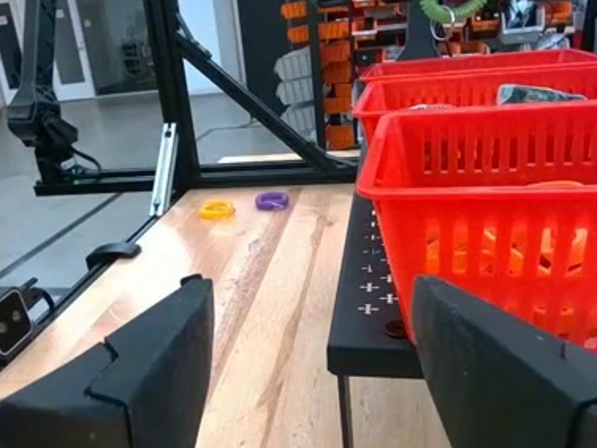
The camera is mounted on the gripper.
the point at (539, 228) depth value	15.8 cm
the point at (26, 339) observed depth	45.1 cm
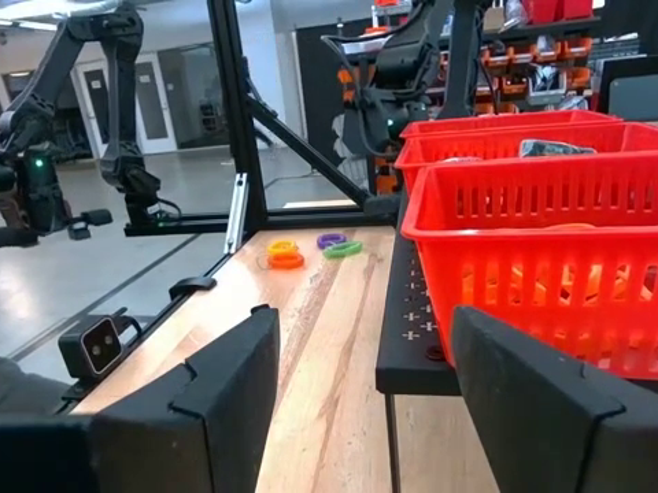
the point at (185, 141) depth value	452.3 cm
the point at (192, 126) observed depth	448.5 cm
